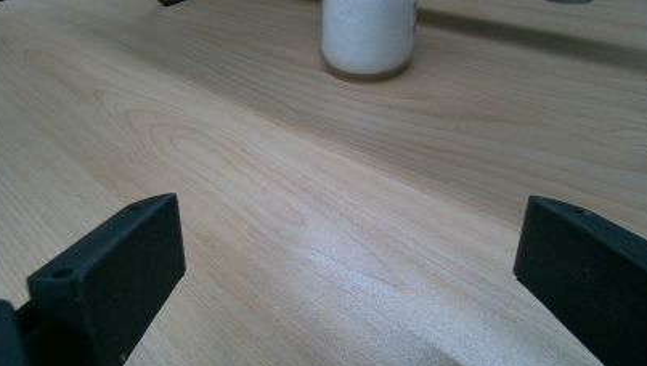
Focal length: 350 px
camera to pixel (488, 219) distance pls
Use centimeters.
18.1 cm

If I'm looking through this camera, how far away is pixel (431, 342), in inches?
5.3 in

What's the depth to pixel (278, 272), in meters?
0.159 m

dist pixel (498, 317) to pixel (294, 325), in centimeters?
8.3 cm

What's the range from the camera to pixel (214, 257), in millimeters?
165 mm

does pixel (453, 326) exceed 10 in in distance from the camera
no

